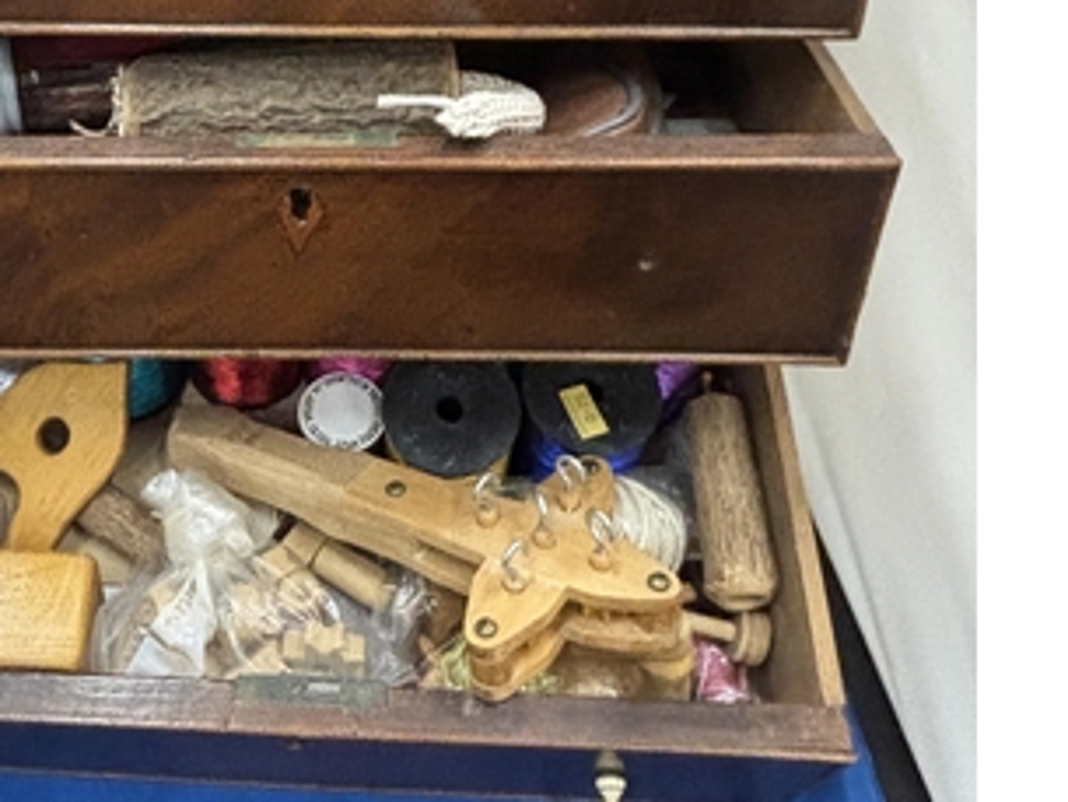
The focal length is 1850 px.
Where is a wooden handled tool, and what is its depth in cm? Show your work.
Pixel: (449, 541)
Endpoints: (173, 429), (677, 628)
Size in the image = sqrt((677 - 173)^2 + (628 - 429)^2) = 542 px
Real size: about 18.3 cm
Depth = focal length * real size / size in the image = 1850 * 18.3 / 542 = 62.5 cm
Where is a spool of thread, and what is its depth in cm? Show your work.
Pixel: (590, 411)
Endpoints: (523, 415), (660, 408)
Size in the image = sqrt((660 - 523)^2 + (415 - 408)^2) = 137 px
Real size: about 5.1 cm
Depth = focal length * real size / size in the image = 1850 * 5.1 / 137 = 68.9 cm
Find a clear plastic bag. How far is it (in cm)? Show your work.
Pixel: (187, 583)
Endpoints: (138, 674), (225, 492)
Size in the image = sqrt((225 - 138)^2 + (674 - 492)^2) = 202 px
Real size: about 7.3 cm
Depth = focal length * real size / size in the image = 1850 * 7.3 / 202 = 66.9 cm
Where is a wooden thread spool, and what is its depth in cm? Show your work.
Pixel: (730, 506)
Endpoints: (709, 393), (744, 611)
Size in the image = sqrt((744 - 709)^2 + (611 - 393)^2) = 221 px
Real size: about 7.8 cm
Depth = focal length * real size / size in the image = 1850 * 7.8 / 221 = 65.3 cm
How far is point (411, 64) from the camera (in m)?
0.590
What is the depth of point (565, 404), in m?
0.683
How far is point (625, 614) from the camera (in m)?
0.603
